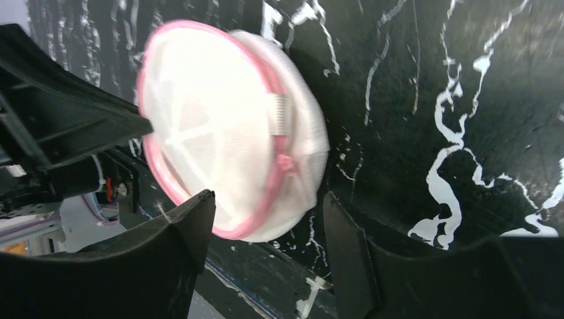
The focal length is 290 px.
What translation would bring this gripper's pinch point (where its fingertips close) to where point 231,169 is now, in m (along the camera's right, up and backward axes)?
(-0.024, 0.013, -0.034)

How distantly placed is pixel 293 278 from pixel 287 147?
140mm

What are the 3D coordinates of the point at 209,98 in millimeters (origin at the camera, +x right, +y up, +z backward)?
(-46, 41, -184)

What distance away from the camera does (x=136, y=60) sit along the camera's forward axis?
13.09 inches

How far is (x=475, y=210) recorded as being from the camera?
15.8 centimetres

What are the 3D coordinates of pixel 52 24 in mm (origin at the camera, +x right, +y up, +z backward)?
(-371, 224, -461)

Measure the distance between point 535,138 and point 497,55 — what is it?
4.4 centimetres

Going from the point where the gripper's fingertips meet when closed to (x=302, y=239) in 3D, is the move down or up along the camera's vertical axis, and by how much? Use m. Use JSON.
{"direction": "down", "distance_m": 0.046}

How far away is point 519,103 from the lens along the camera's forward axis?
0.452 ft

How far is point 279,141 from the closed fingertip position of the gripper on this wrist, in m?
0.04

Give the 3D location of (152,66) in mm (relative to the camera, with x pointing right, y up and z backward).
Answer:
(-98, 72, -215)

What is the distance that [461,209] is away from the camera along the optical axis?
0.16 m

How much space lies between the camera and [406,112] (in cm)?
16.9

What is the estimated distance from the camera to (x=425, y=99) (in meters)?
0.16

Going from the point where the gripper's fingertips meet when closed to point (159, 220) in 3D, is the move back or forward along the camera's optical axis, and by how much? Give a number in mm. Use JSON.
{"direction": "back", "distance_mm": 49}

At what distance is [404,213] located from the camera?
18.2 centimetres

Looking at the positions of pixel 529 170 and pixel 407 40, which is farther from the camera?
pixel 407 40

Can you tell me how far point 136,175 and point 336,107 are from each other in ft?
1.03

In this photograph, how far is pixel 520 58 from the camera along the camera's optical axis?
13.4cm

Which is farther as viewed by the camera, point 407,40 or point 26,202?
point 26,202

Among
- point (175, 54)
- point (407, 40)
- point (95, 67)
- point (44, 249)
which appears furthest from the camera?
point (44, 249)

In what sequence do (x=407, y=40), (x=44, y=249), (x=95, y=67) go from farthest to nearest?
(x=44, y=249), (x=95, y=67), (x=407, y=40)

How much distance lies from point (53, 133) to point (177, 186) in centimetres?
10.0

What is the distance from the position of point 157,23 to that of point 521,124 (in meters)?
0.32

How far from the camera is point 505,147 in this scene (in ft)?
0.47

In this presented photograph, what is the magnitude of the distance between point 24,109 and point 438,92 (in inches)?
10.92
